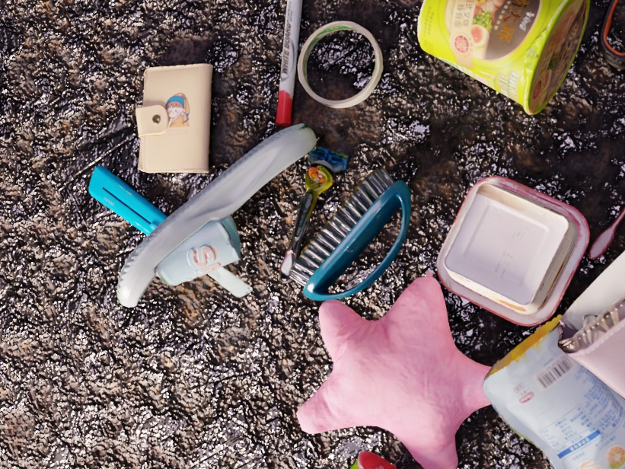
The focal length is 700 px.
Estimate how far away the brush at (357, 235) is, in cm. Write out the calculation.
Edge pixels: (407, 185), (309, 298)
True size across the view ≈ 14.3 cm
Size in the image = √((407 − 309)² + (298 − 185)²) = 150 px
Depth = focal length × true size / size in the image = 700 × 14.3 / 150 = 66.7 cm
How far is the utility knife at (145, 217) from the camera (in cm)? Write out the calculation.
Edge pixels: (95, 167), (251, 290)
True size across the view ≈ 21.0 cm
Size in the image = √((251 − 95)² + (290 − 167)²) = 199 px
Depth = focal length × true size / size in the image = 700 × 21.0 / 199 = 73.9 cm
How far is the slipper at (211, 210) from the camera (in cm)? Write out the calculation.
Edge pixels: (118, 301), (316, 139)
True size across the view ≈ 24.9 cm
Size in the image = √((316 − 118)² + (301 − 139)²) = 256 px
Depth = focal length × true size / size in the image = 700 × 24.9 / 256 = 68.1 cm
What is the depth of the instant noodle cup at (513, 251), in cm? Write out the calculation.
Edge pixels: (453, 222), (570, 281)
True size across the view ≈ 11.1 cm
Size in the image = √((570 − 453)² + (281 − 222)²) = 131 px
Depth = focal length × true size / size in the image = 700 × 11.1 / 131 = 59.3 cm
